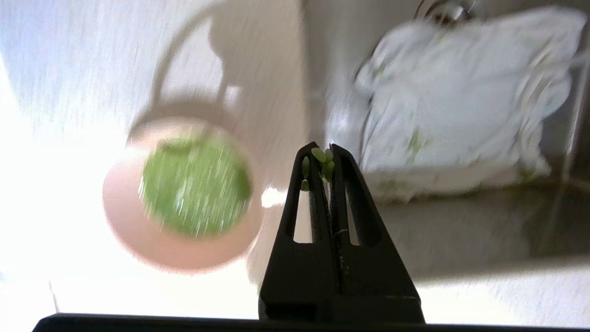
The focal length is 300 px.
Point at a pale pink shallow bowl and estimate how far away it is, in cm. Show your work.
Location: (175, 251)
Opposite edges: (177, 118), (186, 271)
Apparent size = √((186 − 177)² + (271 − 118)²) = 153 px
True size ≈ 13.4 cm
Distance = focal length × true size ÷ apparent size = 300 × 13.4 ÷ 153 = 26.3 cm
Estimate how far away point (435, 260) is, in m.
0.356
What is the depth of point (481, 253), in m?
0.363
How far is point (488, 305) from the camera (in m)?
0.335
